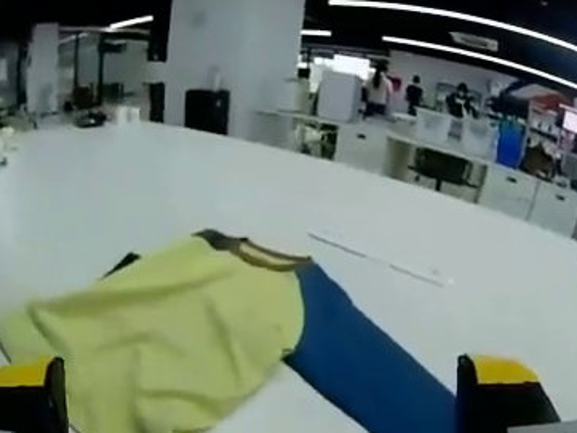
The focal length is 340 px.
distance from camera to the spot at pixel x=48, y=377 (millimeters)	72
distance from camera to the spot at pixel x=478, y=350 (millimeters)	385
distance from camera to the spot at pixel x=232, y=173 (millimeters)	978
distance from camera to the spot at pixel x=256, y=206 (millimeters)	757
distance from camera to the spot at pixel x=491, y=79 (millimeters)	5109
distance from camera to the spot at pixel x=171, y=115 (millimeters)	3327
